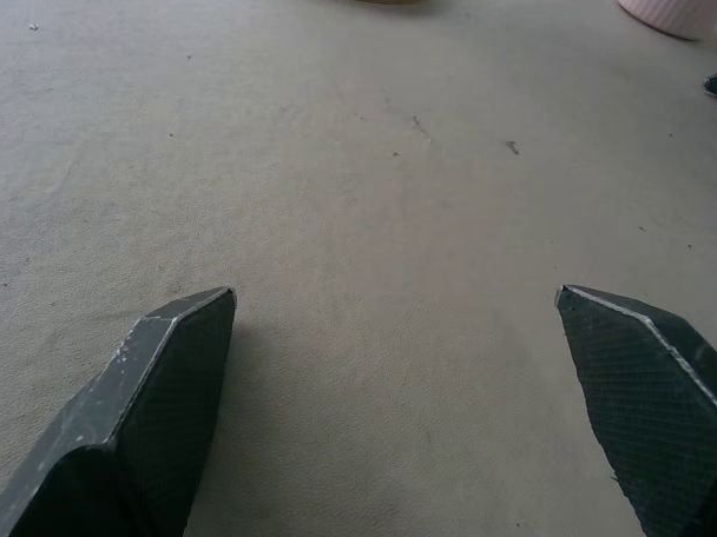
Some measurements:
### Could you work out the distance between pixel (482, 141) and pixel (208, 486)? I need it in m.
approximately 0.147 m

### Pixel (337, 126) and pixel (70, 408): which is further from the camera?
pixel (337, 126)

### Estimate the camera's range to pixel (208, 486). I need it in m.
approximately 0.082 m

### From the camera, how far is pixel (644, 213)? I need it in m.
approximately 0.172 m

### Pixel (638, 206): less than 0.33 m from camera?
yep

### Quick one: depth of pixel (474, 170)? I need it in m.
approximately 0.161 m

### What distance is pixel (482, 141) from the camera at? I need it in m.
approximately 0.174 m

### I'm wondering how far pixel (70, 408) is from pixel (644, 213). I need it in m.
approximately 0.187 m

